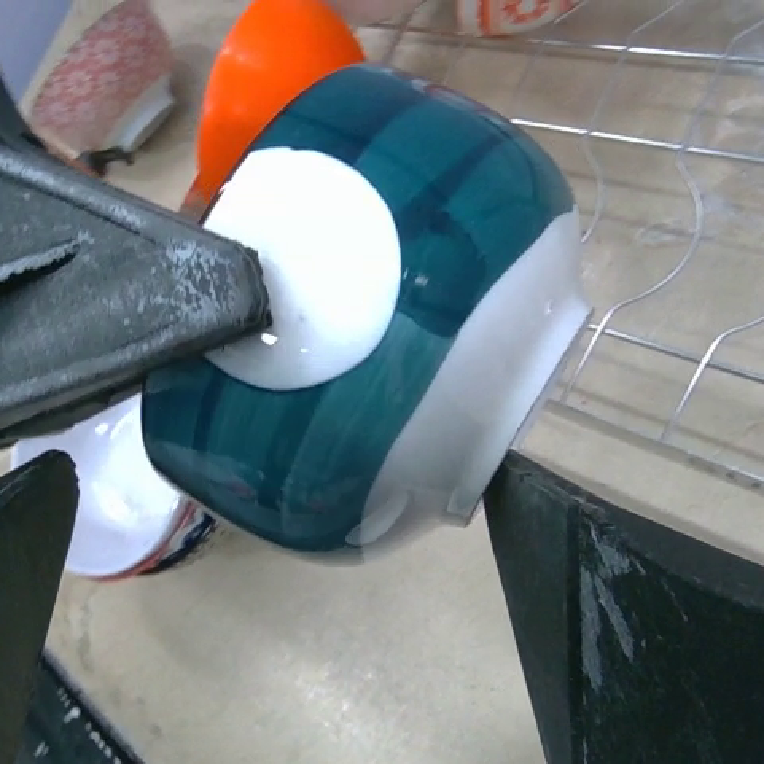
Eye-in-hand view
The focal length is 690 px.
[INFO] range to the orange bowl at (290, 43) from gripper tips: 20 centimeters.
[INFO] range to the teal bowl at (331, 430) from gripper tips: 4 centimeters.
